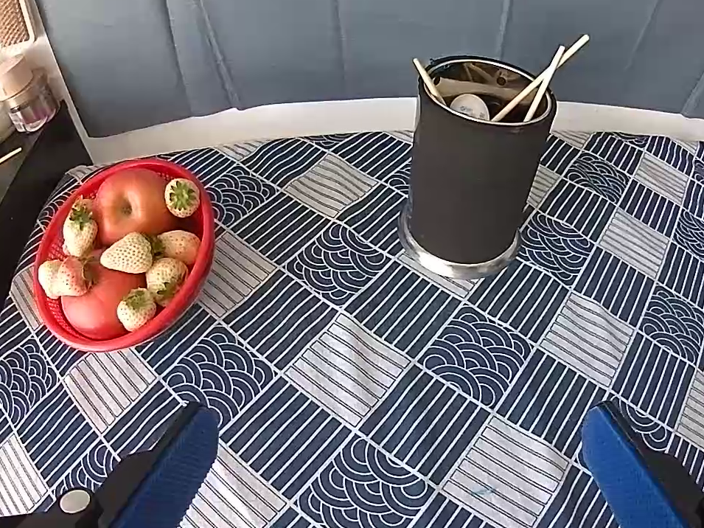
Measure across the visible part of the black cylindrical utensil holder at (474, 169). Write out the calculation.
Physical span ≈ 9.5 cm
Edge pixels: (411, 171), (530, 187)
Span in the image = sqrt((530 - 411)^2 + (187 - 171)^2) = 120 px
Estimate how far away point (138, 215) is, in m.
0.32
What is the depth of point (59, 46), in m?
0.40
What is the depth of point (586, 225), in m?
0.46
